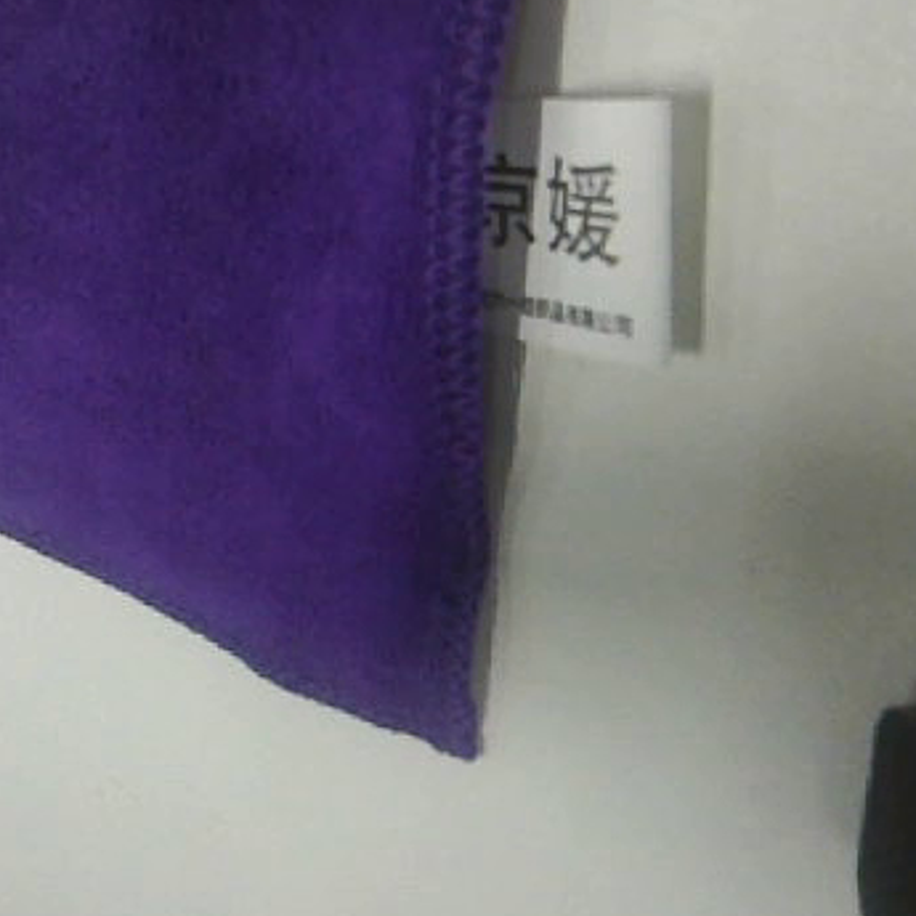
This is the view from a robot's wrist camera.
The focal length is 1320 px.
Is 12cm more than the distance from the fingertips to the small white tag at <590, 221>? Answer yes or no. yes
